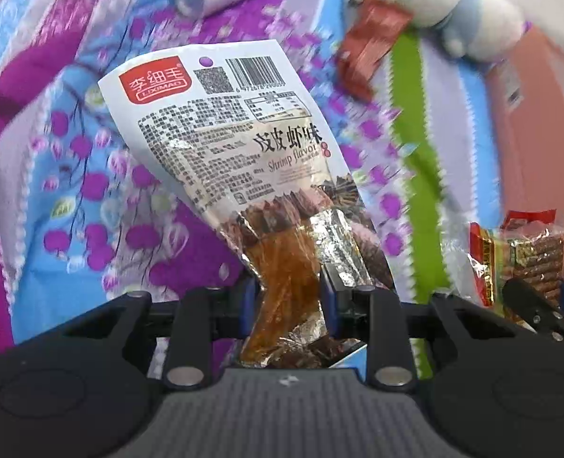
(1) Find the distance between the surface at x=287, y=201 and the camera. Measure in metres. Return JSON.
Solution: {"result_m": 0.159}
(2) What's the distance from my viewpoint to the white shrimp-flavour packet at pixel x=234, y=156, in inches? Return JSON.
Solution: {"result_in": 5.9}
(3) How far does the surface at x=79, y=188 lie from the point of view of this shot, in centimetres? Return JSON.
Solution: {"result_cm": 23.0}
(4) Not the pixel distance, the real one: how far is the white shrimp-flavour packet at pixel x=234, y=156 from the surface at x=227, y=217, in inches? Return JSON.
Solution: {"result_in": 1.1}
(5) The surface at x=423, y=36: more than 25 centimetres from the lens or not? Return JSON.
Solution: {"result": true}
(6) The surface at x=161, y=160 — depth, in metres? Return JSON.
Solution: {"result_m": 0.135}
